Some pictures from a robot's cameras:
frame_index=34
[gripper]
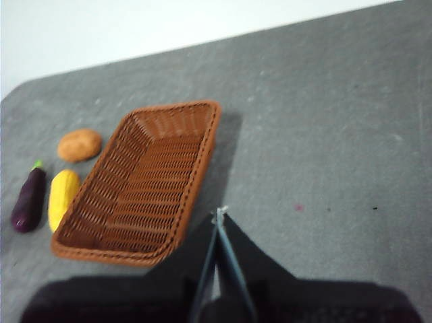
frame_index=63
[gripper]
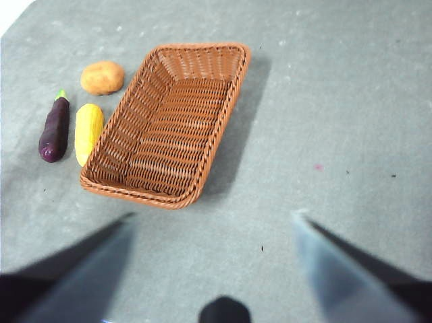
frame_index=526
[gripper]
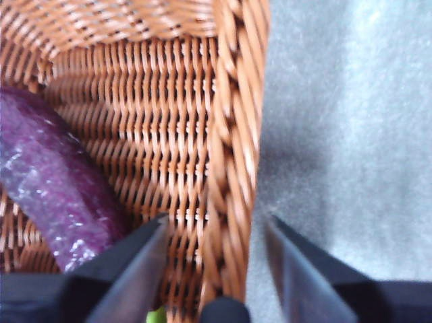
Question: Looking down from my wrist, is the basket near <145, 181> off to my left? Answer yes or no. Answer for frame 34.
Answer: yes

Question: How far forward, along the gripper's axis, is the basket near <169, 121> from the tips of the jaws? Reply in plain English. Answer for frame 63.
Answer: Ignoring sideways offset, the basket near <169, 121> is ahead of the fingertips along the tool axis by 15.2 in.

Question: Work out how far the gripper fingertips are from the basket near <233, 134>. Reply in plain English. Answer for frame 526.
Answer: Straight-line range from the fingertips to the basket near <233, 134>: 2.1 in.

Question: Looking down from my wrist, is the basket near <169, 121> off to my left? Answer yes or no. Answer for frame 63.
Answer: yes

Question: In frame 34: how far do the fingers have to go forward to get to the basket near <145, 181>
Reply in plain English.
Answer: The remaining forward travel before the fingers are even with the basket near <145, 181> is 13.6 in.

